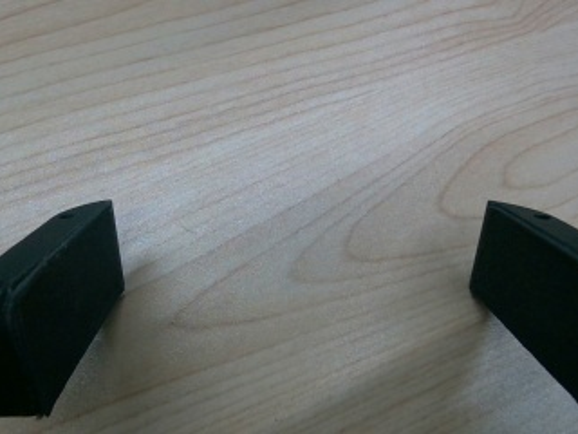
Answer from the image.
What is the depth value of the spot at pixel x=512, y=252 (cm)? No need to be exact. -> 9 centimeters
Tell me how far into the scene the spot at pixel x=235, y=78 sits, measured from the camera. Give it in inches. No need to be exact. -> 5 inches
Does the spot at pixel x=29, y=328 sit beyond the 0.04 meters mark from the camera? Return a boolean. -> True
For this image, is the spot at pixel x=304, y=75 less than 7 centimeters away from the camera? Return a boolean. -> False
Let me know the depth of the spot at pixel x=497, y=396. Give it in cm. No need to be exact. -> 10 centimeters
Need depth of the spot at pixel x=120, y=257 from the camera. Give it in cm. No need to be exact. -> 10 centimeters
